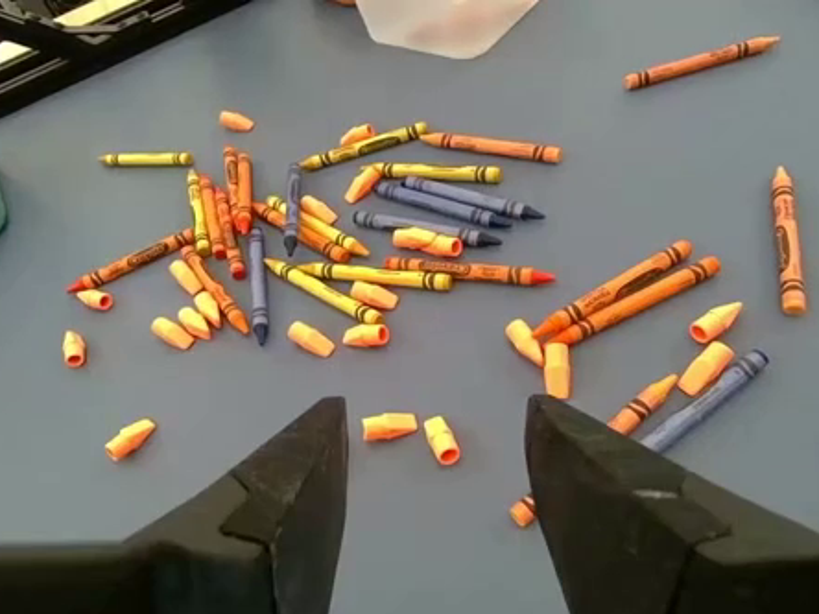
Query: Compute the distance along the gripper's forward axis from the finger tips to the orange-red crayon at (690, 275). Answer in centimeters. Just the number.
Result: 17.6
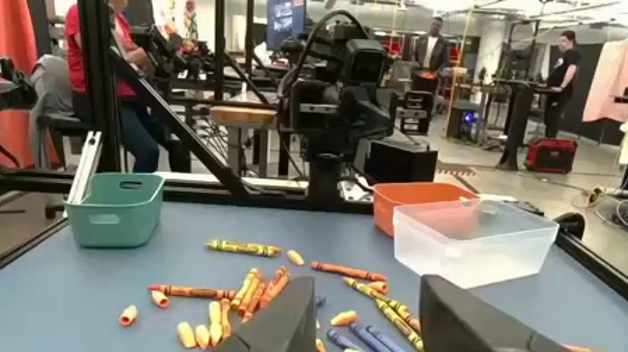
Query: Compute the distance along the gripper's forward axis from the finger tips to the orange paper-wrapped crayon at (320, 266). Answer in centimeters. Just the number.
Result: 40.9
